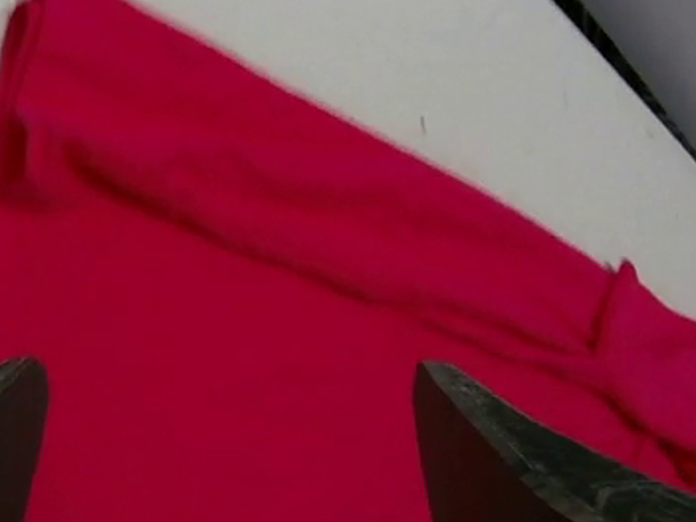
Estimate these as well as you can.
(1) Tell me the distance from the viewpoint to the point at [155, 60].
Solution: 34.7 centimeters, roughly.
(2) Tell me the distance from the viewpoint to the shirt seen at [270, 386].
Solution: 37.8 centimeters, roughly.
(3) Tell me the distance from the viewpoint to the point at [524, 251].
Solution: 53.3 centimeters, roughly.
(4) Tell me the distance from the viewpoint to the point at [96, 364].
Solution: 31.4 centimeters, roughly.
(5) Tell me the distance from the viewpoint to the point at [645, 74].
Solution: 72.9 centimeters, roughly.
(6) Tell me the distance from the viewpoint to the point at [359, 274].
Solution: 42.1 centimeters, roughly.
